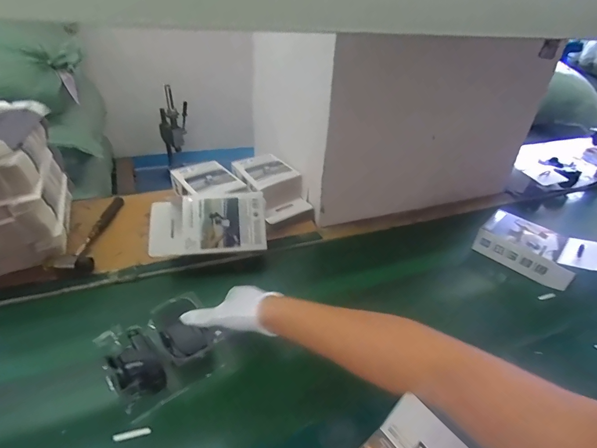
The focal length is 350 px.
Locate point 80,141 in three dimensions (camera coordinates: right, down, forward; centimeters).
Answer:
(-96.9, -36.9, 161.1)

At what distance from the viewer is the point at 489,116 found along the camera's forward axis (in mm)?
992

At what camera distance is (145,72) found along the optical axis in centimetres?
233.5

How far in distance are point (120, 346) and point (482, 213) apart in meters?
0.987

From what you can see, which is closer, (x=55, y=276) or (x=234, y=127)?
(x=55, y=276)

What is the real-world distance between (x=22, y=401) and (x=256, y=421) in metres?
0.384

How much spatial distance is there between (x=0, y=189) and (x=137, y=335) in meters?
0.366

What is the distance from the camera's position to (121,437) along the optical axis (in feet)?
1.662

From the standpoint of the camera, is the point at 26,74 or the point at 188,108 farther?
the point at 188,108

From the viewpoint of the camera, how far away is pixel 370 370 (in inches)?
16.74

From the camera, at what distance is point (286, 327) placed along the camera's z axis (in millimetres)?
471

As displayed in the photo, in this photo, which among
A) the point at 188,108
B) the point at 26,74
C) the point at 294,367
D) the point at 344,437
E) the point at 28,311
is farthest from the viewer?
the point at 188,108

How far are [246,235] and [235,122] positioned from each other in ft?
6.100

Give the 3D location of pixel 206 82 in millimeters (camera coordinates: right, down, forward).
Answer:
(-599, -933, 2322)

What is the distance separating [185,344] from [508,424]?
18.54 inches

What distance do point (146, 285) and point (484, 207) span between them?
98.8cm

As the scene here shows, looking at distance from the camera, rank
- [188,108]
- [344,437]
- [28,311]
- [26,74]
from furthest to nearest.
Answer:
[188,108] → [26,74] → [28,311] → [344,437]

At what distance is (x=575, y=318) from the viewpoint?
0.696m

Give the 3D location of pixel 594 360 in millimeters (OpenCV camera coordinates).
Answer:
(573, 263, 637)

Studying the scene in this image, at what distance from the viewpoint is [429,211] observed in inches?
40.19

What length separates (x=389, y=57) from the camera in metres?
1.039

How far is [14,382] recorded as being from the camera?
0.610m

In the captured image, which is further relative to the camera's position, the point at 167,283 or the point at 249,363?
the point at 167,283
